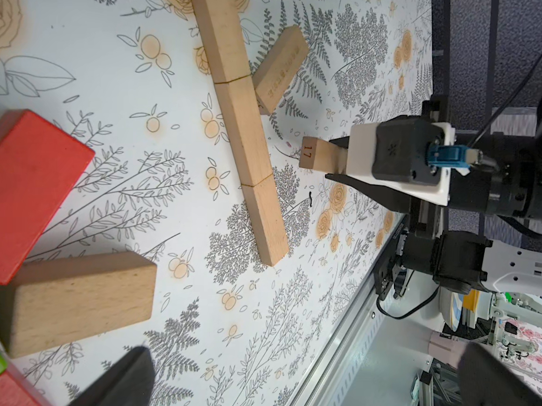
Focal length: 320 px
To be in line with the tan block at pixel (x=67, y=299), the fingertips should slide 10 cm left.
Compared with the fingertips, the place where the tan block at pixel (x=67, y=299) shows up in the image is higher.
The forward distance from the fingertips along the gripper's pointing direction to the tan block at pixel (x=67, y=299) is 4 cm.
